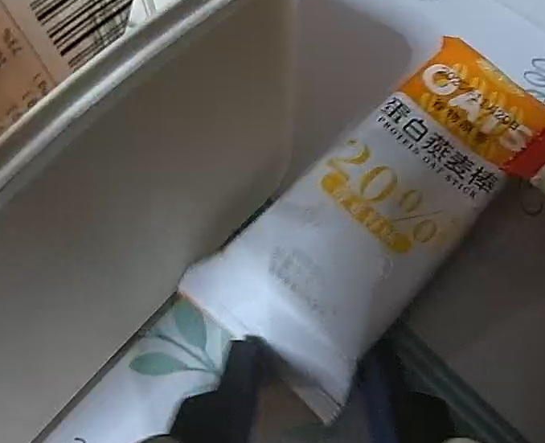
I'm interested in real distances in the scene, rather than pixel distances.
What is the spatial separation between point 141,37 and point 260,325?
7.4 cm

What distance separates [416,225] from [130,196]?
0.229 ft

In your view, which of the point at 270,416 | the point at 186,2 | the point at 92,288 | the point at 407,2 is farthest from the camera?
the point at 407,2

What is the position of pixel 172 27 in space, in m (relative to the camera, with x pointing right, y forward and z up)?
(-0.016, 0.071, 0.029)

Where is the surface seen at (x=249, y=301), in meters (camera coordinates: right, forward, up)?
(-0.006, 0.120, -0.019)

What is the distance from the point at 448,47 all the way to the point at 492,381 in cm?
10.1

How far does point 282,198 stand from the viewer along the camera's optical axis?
0.128 meters

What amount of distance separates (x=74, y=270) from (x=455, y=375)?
99 mm

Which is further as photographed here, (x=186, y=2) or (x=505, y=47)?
(x=505, y=47)

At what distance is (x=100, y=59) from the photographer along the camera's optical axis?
65 mm

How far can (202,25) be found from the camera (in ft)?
0.241

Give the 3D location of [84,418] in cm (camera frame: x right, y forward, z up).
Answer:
(-5.5, 12.8, -5.6)

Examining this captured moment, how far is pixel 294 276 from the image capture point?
0.118 metres

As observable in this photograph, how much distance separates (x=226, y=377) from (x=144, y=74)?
6.4cm

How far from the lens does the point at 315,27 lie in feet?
0.616

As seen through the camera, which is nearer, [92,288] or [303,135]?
[92,288]

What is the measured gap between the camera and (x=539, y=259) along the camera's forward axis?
0.135 metres

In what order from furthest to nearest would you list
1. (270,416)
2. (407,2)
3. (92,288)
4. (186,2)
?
(407,2), (270,416), (92,288), (186,2)

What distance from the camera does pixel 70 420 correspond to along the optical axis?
0.127 meters

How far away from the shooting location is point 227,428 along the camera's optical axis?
0.085 m

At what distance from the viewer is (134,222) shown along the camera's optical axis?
98 mm

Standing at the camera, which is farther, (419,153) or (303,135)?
(303,135)

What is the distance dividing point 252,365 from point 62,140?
6.4 cm
